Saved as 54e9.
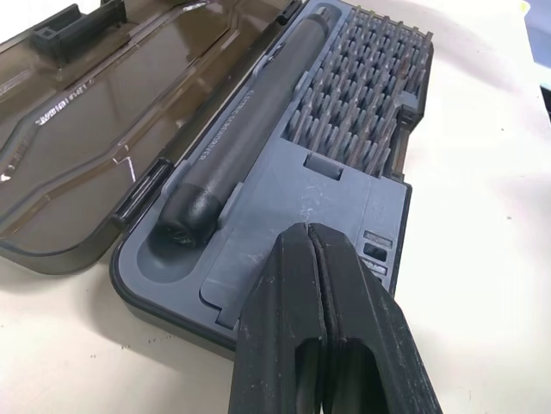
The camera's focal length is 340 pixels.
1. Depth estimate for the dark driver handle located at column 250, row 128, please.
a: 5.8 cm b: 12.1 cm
b
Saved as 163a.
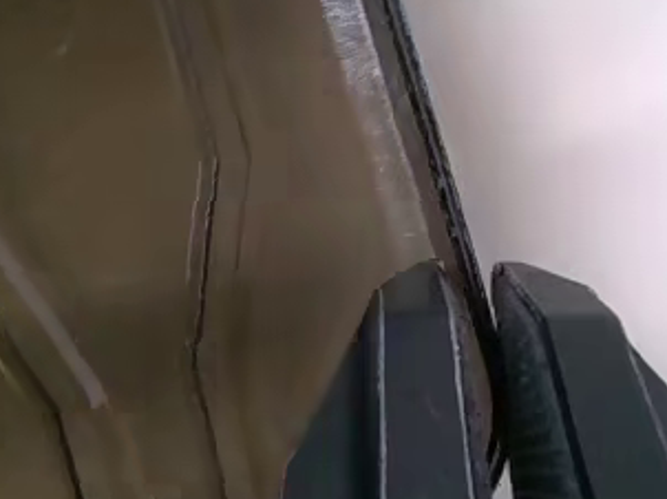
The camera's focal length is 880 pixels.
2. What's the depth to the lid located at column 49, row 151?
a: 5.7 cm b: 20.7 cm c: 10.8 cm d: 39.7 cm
c
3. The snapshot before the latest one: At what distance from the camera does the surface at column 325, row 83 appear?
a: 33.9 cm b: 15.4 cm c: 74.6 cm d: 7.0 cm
b
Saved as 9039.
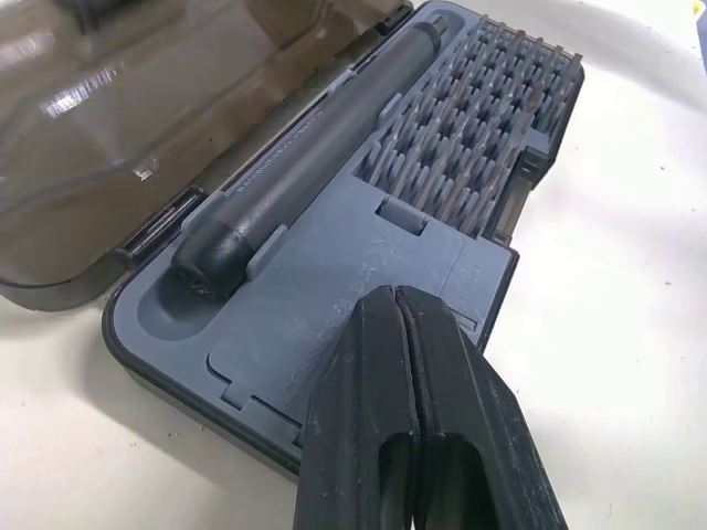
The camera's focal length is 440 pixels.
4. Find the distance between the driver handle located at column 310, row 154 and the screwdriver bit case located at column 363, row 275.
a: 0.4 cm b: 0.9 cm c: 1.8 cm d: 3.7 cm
d
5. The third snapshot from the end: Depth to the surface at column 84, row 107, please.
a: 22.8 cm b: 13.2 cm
b
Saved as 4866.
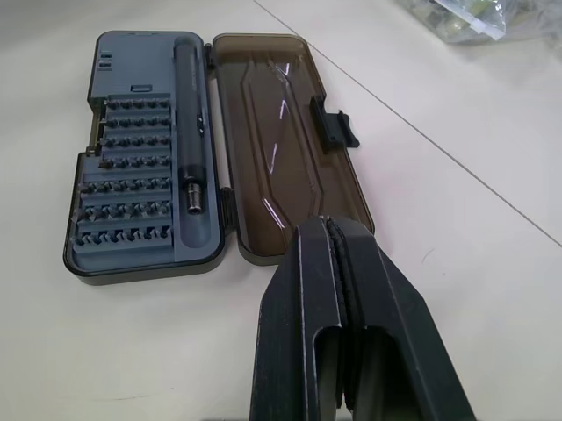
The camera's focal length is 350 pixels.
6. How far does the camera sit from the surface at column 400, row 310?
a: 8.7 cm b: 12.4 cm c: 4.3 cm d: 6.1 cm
d
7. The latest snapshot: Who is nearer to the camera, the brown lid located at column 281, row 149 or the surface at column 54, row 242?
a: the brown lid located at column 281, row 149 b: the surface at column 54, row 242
b
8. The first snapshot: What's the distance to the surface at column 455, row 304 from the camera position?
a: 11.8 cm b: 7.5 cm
a
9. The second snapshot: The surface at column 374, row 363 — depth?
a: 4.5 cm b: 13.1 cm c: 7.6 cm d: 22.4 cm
c
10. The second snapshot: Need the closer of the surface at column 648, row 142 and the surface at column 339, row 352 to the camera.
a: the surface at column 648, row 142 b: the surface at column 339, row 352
b
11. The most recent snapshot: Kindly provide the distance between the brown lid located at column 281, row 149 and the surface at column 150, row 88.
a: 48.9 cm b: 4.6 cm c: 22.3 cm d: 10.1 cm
d
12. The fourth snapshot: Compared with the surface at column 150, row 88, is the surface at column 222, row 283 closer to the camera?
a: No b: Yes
b
